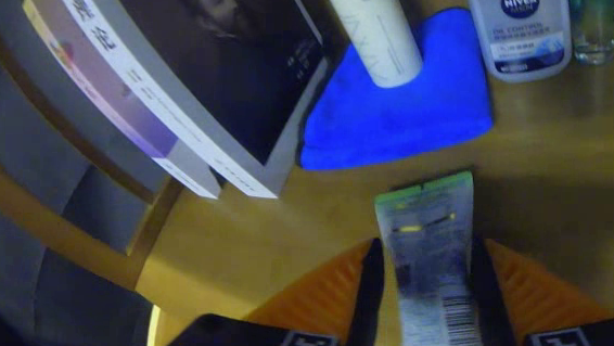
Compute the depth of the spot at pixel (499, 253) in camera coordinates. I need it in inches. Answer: It's roughly 4.7 inches from the lens.
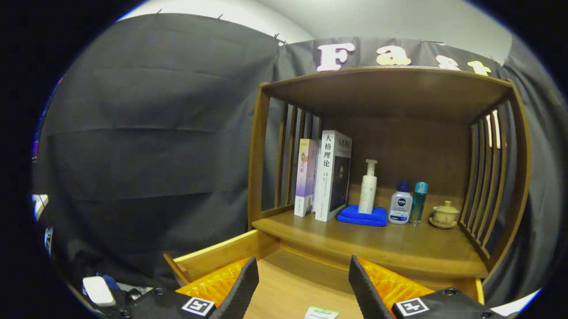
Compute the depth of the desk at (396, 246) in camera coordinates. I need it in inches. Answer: It's roughly 11.1 inches from the lens.
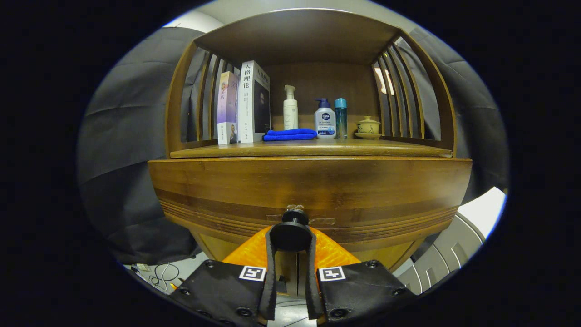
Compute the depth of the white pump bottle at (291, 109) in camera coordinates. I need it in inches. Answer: It's roughly 15.6 inches from the lens.
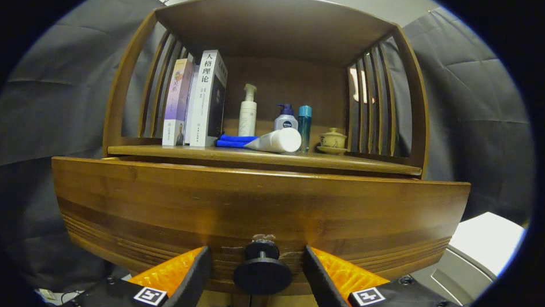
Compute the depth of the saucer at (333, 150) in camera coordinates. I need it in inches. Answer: It's roughly 19.4 inches from the lens.
